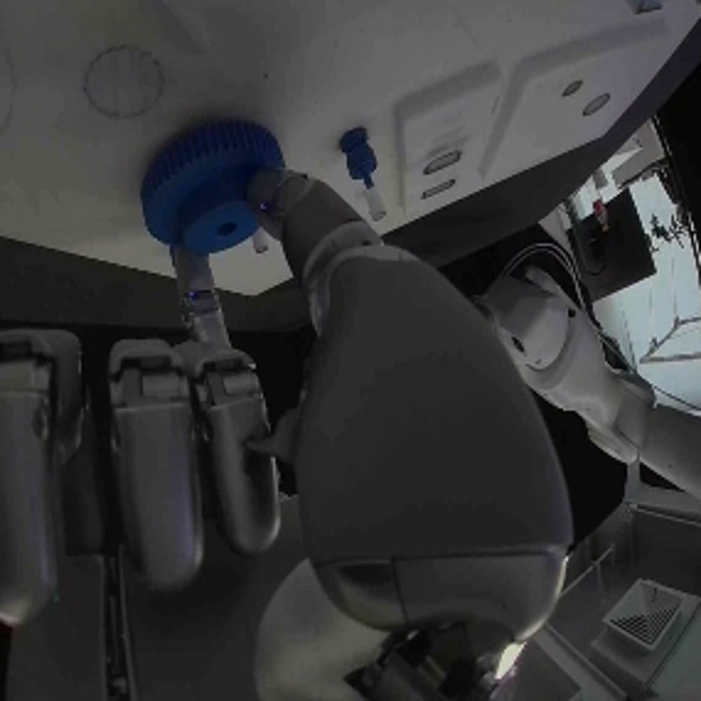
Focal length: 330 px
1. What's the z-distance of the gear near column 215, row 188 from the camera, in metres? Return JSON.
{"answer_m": 0.106}
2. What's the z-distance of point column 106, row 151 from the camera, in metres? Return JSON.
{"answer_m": 0.080}
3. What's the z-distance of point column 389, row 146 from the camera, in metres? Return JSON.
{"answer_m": 0.159}
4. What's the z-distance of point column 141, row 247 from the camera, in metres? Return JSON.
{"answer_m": 0.143}
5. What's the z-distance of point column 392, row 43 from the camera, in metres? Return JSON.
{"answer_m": 0.094}
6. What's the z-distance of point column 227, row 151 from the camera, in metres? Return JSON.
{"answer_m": 0.098}
